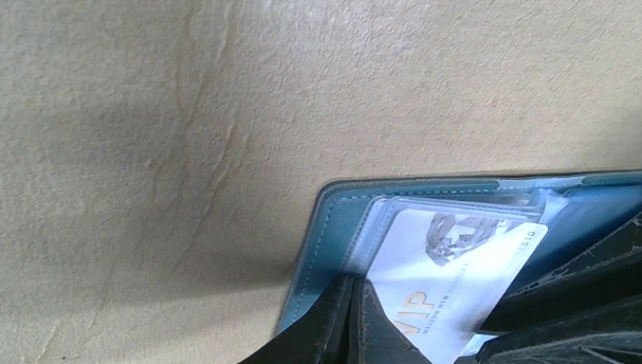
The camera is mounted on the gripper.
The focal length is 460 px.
farther from camera (the credit card @ x=455, y=275 vs the card holder @ x=331, y=230): the credit card
the credit card @ x=455, y=275 ↔ the card holder @ x=331, y=230 distance: 5.0 centimeters
the spot at pixel x=216, y=302 vs the spot at pixel x=338, y=167 nearer: the spot at pixel x=338, y=167
lens-to-spot at pixel x=613, y=238 distance: 15.8 centimeters
range to the spot at pixel x=282, y=76: 9.2 centimeters
the spot at pixel x=492, y=212 distance from viewpoint: 13.5 centimeters
the spot at pixel x=24, y=334 depth: 12.0 centimeters
estimated depth of the spot at pixel x=28, y=210: 9.5 centimeters
